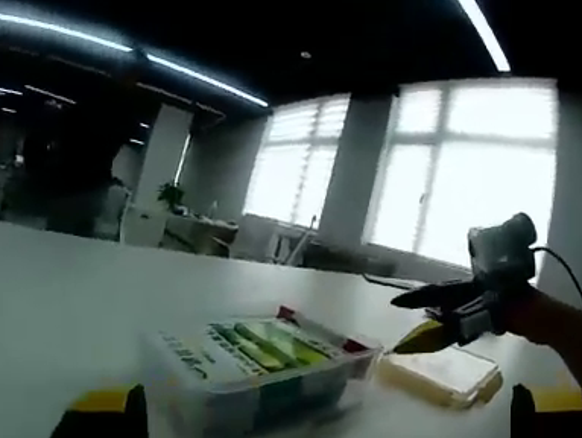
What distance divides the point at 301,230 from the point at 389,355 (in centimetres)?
292.3

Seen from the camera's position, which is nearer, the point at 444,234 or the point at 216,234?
the point at 444,234

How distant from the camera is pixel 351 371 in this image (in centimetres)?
31.1

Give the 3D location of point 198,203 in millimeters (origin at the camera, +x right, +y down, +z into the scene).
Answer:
(-1794, -317, 6047)

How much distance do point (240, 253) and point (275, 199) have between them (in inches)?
54.64

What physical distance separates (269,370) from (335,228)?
320.5cm

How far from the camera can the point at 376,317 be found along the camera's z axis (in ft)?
2.59

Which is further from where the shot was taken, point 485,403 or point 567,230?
point 567,230

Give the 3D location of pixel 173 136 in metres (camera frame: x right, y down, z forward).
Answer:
(-2.287, -1.599, 5.812)

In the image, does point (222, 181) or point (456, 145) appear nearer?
point (456, 145)

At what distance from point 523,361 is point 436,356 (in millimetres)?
296

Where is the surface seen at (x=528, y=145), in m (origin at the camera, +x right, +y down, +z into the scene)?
(1.844, -0.629, 1.998)

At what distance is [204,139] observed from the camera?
640.5 centimetres

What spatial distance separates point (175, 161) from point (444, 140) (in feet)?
15.87

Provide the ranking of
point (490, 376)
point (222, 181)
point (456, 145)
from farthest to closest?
point (222, 181) → point (456, 145) → point (490, 376)

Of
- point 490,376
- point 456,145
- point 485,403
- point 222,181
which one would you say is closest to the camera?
point 485,403

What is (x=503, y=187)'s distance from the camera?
6.980 ft

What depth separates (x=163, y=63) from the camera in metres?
3.97

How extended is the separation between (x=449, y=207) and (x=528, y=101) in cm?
120.8

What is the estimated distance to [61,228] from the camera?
1.63 m

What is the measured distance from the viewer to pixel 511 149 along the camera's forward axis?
2116 mm

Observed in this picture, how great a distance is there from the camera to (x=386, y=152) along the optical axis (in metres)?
3.15

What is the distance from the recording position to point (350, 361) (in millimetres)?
301
